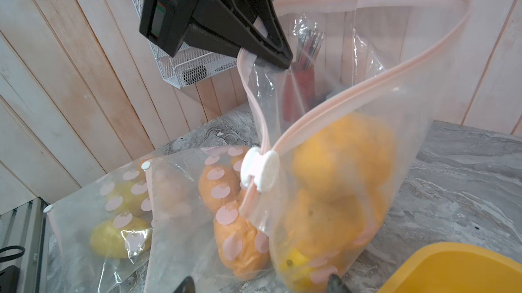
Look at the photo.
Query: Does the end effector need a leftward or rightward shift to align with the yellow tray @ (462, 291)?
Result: Should be right.
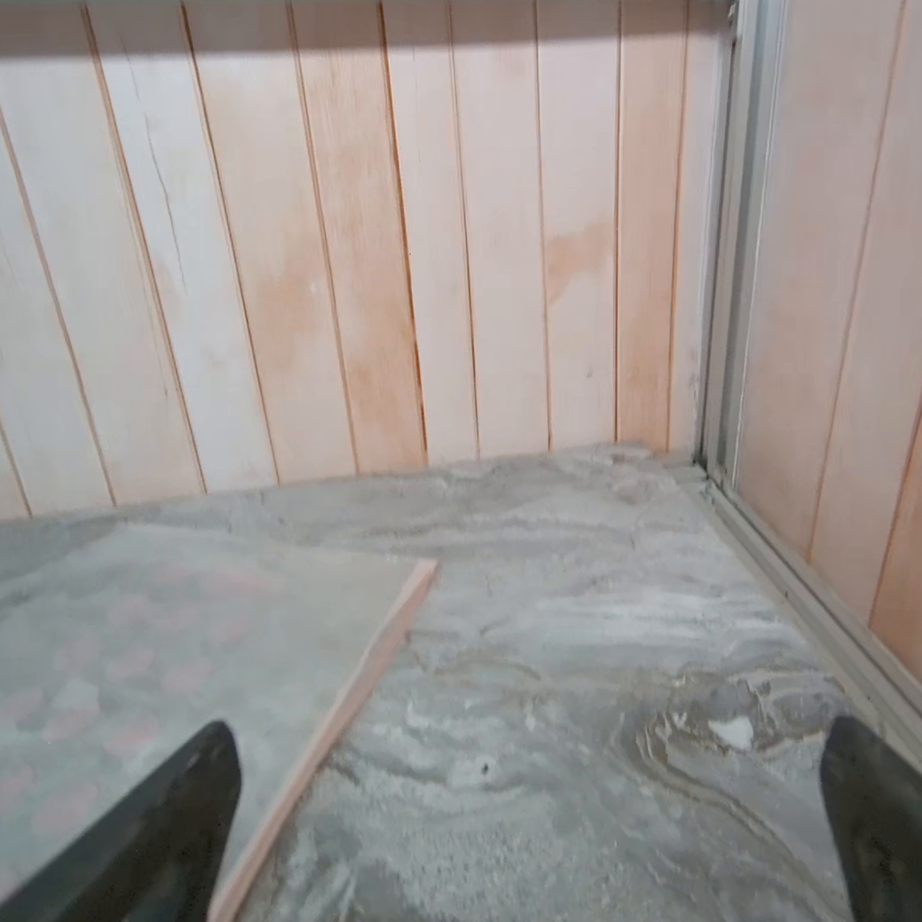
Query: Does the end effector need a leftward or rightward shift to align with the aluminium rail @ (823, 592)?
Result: Should be right.
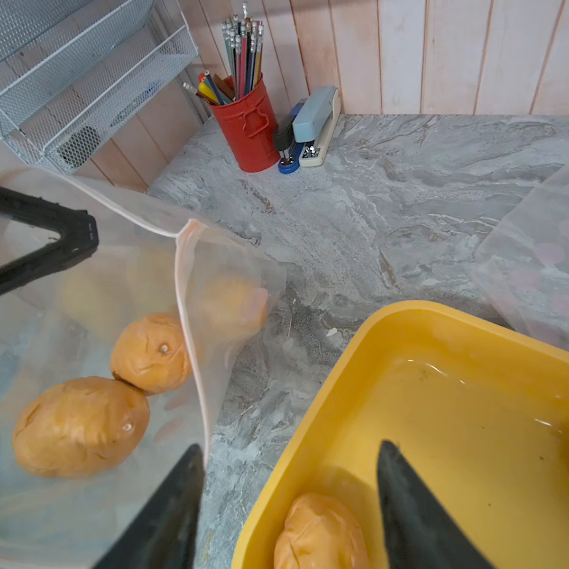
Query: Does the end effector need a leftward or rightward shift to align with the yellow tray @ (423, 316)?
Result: Should be right.
